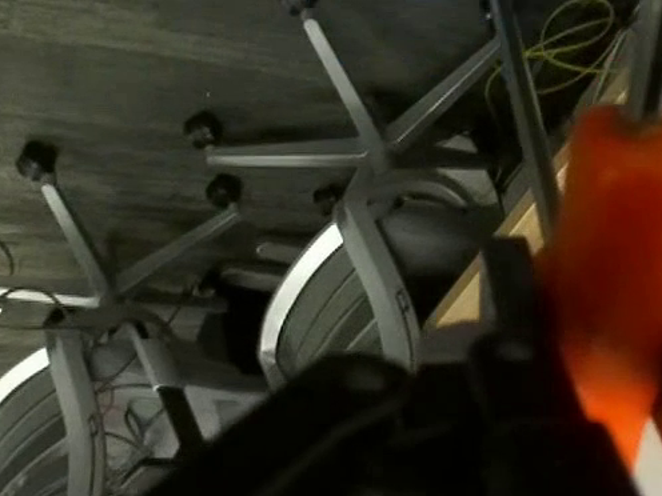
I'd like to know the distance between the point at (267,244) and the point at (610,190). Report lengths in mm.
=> 2341
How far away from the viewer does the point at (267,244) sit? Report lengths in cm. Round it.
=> 246
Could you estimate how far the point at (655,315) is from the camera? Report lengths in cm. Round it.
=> 14
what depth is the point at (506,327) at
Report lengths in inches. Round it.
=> 5
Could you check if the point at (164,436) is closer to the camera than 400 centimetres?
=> Yep
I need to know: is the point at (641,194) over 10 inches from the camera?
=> Nope
